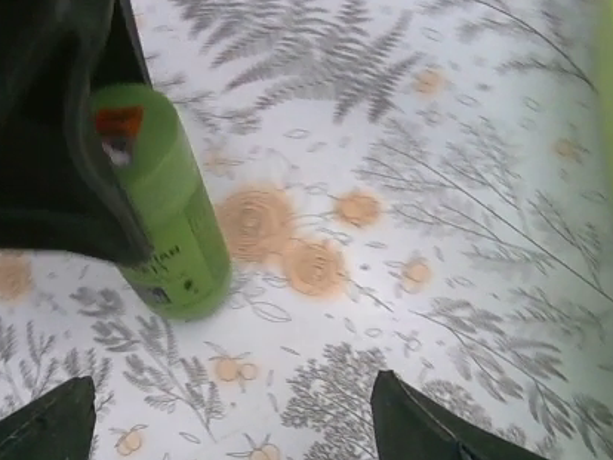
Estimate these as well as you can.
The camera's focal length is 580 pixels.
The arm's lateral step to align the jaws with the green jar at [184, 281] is 0.9 inches left.
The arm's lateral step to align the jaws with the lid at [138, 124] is 1.3 inches left.
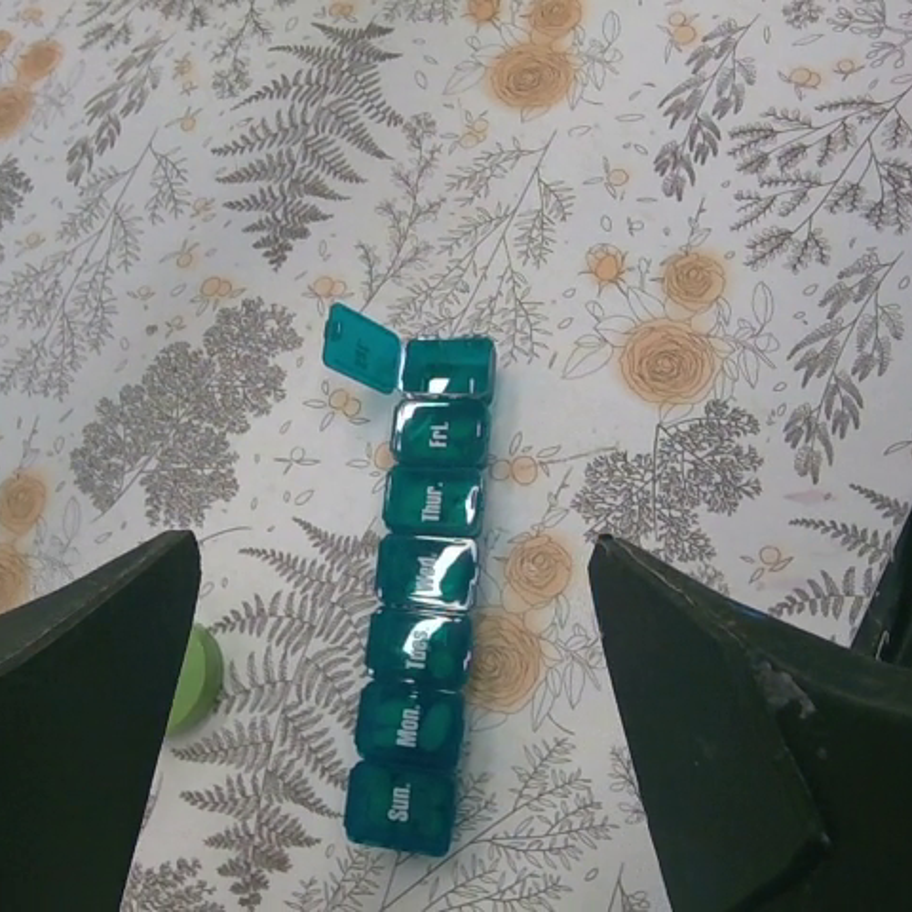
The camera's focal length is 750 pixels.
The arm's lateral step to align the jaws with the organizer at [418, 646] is 0.3 inches right.
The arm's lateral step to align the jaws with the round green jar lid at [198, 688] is 3.2 inches left.
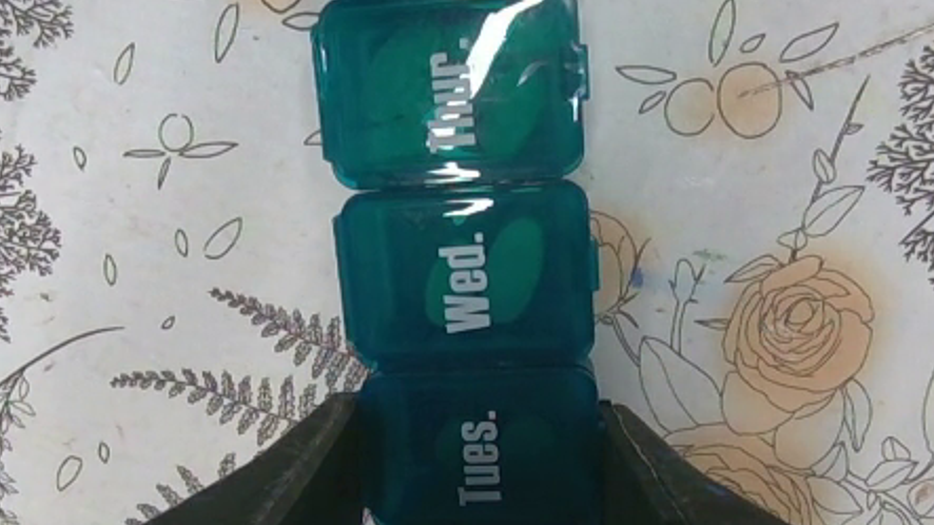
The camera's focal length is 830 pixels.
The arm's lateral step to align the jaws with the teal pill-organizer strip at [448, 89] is 0.2 inches left.
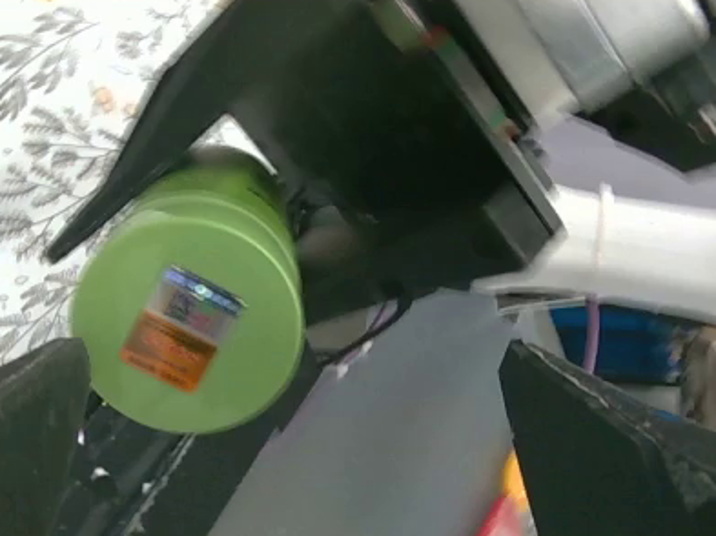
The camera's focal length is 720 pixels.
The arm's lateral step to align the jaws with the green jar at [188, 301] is 0.9 inches left.
